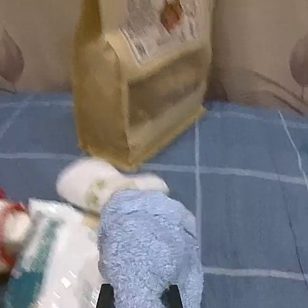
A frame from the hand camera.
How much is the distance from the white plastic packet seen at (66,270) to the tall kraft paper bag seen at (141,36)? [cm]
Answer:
Around 21cm.
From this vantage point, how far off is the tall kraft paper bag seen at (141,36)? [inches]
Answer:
Around 11in.
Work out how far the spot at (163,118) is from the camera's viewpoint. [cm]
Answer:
Around 33cm.
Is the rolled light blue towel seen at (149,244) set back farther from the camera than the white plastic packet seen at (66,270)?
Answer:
No.
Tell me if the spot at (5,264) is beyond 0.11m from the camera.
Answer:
Yes.
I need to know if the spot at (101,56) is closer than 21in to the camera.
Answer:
Yes.
